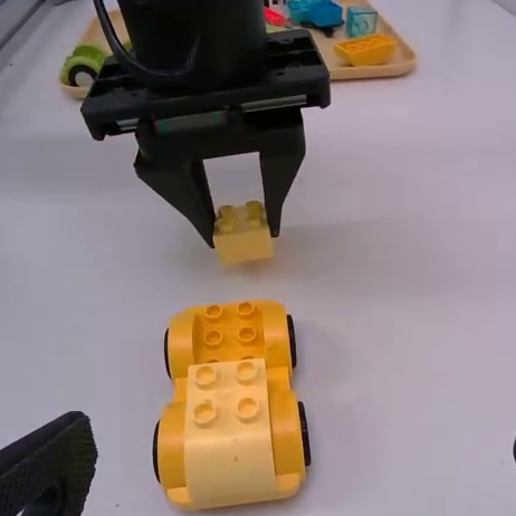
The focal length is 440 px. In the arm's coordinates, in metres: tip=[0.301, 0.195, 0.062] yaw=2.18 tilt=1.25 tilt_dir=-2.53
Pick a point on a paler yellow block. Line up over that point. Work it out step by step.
Paler yellow block: at (231, 452)
Spot straight below the gripper: below the picture
Error right in the picture ~ -0.027 m
Error up in the picture ~ 0.025 m
Picture right, in the arm's axes = (cos(yaw), sin(yaw)) = (cos(2.18), sin(2.18)) = (-0.572, 0.820)
Picture up, in the arm's axes = (-sin(yaw), cos(yaw)) = (-0.820, -0.572)
Move = error right * picture right + error up * picture up = -0.027 * (-0.572, 0.820) + 0.025 * (-0.820, -0.572) = (-0.005, -0.036) m
New position = tip + move = (0.301, 0.195) + (-0.005, -0.036) = (0.296, 0.159) m
Distance to move = sqrt((-0.005)**2 + (-0.036)**2) = 0.036 m
Lined up already (within 0.02 m)? 0.036 >= 0.02, so no
